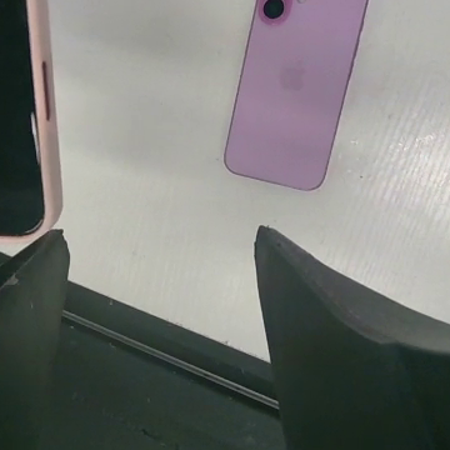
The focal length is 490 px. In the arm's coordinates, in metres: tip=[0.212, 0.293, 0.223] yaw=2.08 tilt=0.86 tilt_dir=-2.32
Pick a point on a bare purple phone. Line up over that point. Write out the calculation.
Bare purple phone: pixel (301, 50)
Where the gripper would land: (264, 184)
Offset right in the picture ≈ 0.025 m
Offset up in the picture ≈ 0.092 m
Picture right, in the arm's axes = (cos(yaw), sin(yaw)) = (cos(2.08), sin(2.08)) = (-0.487, 0.873)
Picture up, in the arm's axes = (-sin(yaw), cos(yaw)) = (-0.873, -0.487)
Move = offset right × picture right + offset up × picture up = 0.025 × (-0.487, 0.873) + 0.092 × (-0.873, -0.487) = (-0.092, -0.023) m
Goal = tip + move = (0.212, 0.293) + (-0.092, -0.023) = (0.120, 0.270) m
Length of the move = √((-0.092)² + (-0.023)²) = 0.095 m
Lined up before the move (within 0.02 m)? 0.095 ≥ 0.02, so no
